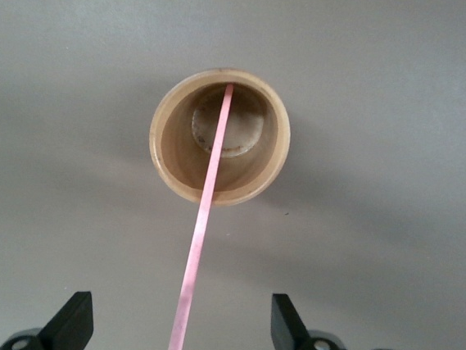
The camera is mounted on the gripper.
**Question:** Which side should the gripper move toward to increase its distance from the wooden cup located at (168, 153)?
**Answer:** Right

**Question:** So the gripper's too close to the wooden cup located at (168, 153) — which way should it move in the image, up or down?
**Answer:** Down

**Question:** Is the chopstick located at (199, 235) situated farther than 0.05 meters from the tips of the gripper's fingers, straight-line?
**Answer:** No

